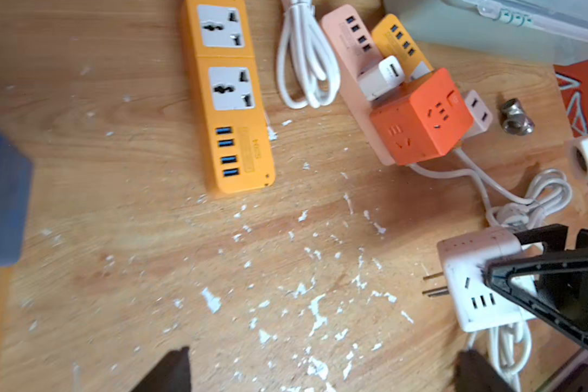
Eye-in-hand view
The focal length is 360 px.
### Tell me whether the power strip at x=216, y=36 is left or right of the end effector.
left

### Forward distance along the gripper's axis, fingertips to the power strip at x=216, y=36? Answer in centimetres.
24.4 cm

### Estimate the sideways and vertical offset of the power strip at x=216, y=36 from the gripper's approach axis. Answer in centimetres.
left 8.1 cm / up 3.9 cm

